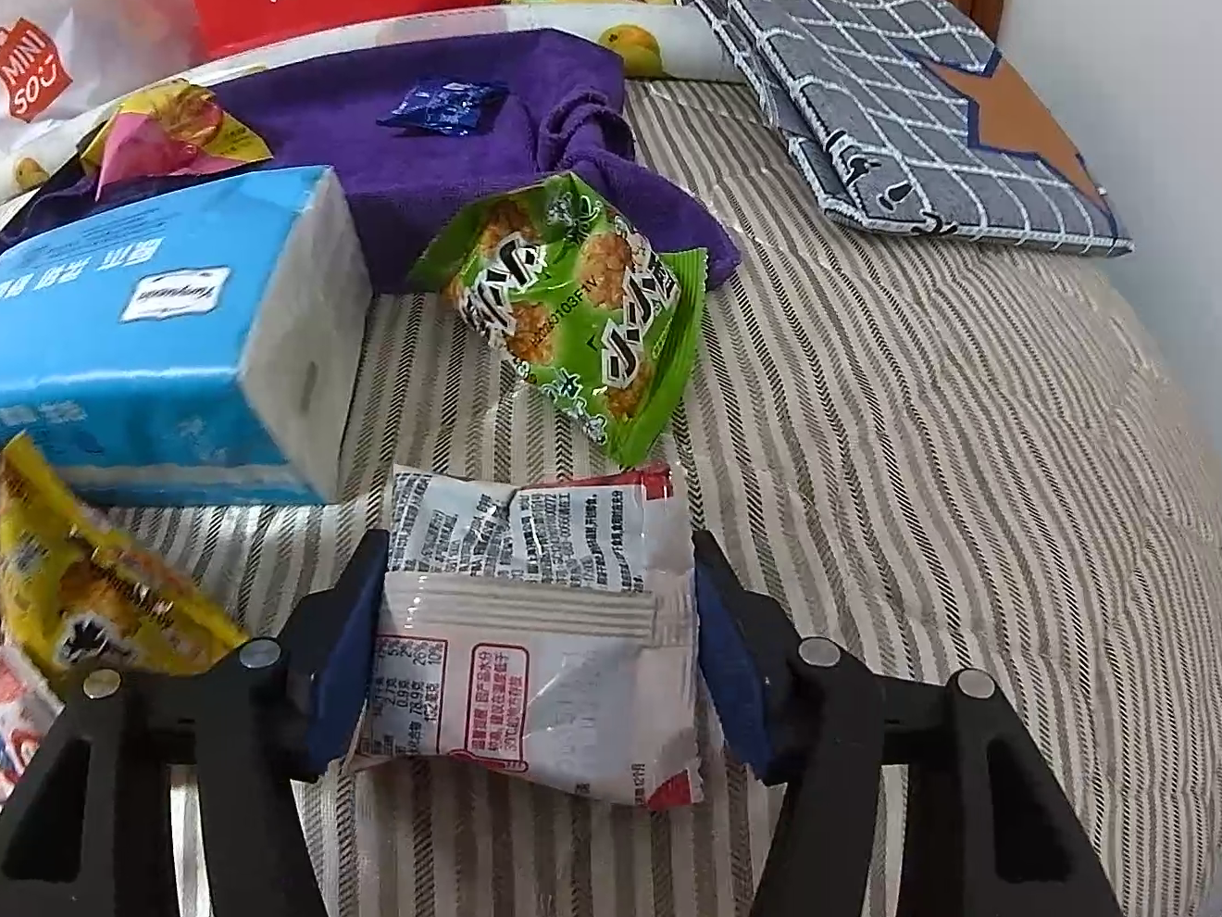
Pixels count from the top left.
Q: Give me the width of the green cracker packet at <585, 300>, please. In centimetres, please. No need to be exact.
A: 5
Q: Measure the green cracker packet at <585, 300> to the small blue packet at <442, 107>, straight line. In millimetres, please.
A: 188
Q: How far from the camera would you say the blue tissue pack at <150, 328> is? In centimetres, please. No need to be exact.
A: 10
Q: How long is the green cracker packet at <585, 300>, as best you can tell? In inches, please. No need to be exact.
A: 3
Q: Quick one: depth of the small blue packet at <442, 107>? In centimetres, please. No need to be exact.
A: 26
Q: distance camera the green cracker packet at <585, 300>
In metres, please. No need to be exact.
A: 0.14
